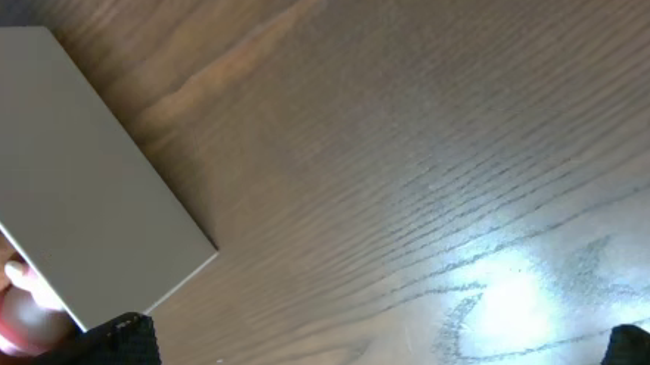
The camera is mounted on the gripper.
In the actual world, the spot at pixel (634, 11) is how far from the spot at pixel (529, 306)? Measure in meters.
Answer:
0.164
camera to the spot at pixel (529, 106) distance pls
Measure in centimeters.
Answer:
23.0
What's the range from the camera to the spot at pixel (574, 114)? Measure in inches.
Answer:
8.8
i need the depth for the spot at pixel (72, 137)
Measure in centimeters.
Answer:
29.6
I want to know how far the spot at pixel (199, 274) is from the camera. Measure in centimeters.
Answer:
34.9
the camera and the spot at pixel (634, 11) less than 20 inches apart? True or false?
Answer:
True.
